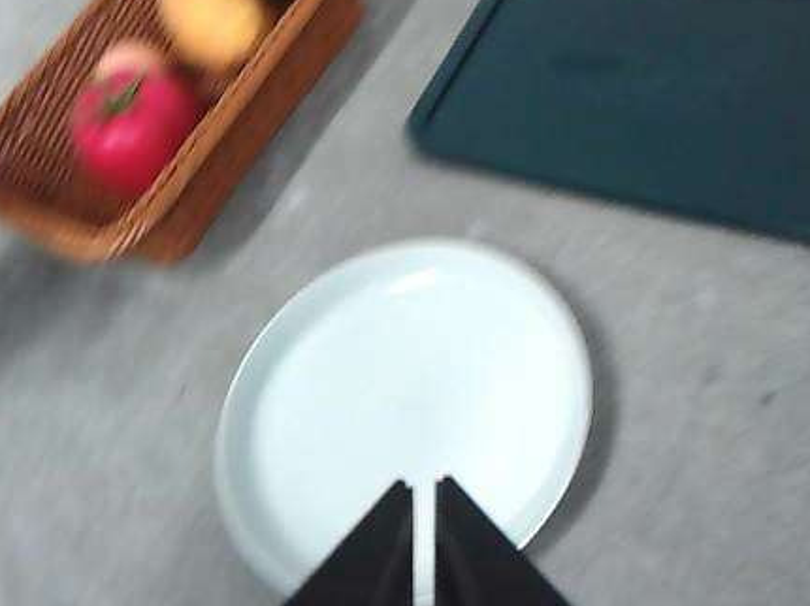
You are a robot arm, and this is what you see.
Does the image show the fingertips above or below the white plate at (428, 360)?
The fingertips appear below the white plate at (428, 360) in the image.

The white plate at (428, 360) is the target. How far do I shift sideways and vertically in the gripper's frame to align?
The in-plane displacement from the gripper axis to the white plate at (428, 360) amounts to 0.2 inches right and 4.2 inches down.

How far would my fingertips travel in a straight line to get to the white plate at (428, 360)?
The Euclidean distance from the gripper fingertips to the white plate is 11.7 inches.

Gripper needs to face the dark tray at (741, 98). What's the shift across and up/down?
To face the dark tray head-on, the hand should translate 6.4 inches right and 0.5 inches up.

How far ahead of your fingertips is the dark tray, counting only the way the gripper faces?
Along the tool axis, the dark tray sits beyond the tool tip by 13.1 inches.

